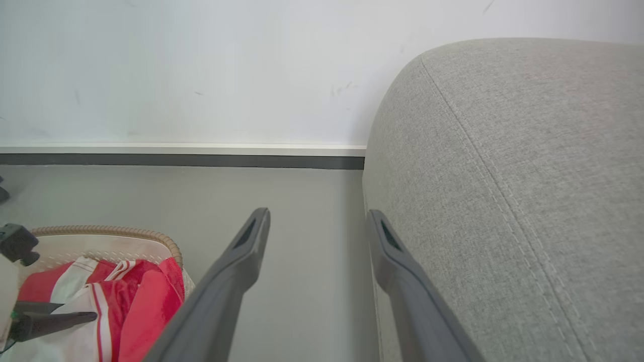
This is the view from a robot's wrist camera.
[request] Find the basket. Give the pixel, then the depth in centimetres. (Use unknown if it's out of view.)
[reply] [106, 231], 32.1cm
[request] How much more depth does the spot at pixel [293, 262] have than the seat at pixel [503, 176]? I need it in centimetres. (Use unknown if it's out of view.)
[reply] About 31.0cm.
